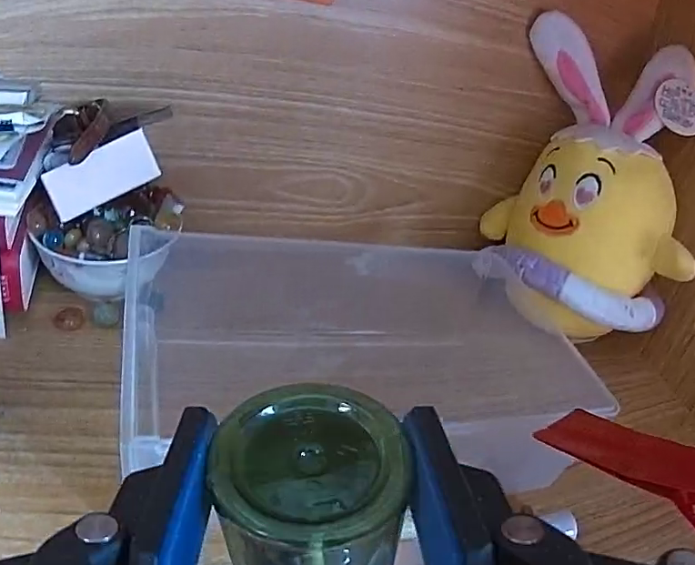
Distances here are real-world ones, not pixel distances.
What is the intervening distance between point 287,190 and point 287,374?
0.554 ft

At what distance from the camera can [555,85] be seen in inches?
18.18

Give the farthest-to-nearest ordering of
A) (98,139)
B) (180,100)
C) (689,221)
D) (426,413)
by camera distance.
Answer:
(689,221) > (180,100) > (98,139) > (426,413)

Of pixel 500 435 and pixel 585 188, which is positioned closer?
pixel 500 435

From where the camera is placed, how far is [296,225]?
47.5cm

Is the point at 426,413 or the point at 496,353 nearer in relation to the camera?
the point at 426,413

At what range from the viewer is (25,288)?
321 millimetres

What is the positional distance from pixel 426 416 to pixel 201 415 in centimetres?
4.8

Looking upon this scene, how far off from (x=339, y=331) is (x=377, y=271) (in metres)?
0.054

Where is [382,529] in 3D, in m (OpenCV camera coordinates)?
(0.007, 0.047, 0.099)

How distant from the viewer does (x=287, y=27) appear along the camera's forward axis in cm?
38.0

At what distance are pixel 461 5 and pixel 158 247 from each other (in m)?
0.301

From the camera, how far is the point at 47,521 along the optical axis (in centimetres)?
22.5

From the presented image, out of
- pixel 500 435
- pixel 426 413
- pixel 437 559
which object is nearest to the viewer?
pixel 437 559

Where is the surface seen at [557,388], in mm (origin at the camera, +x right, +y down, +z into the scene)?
(135, 68, 337)

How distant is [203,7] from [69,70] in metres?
0.106

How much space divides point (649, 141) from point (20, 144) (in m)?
0.521

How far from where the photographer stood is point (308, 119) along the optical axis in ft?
1.402

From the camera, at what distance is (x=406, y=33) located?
409 mm

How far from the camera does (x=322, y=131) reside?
437 mm

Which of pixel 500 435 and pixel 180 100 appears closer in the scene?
pixel 500 435

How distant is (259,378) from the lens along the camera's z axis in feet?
1.131

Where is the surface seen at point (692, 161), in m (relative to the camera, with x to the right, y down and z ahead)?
(0.313, -0.108, 0.427)
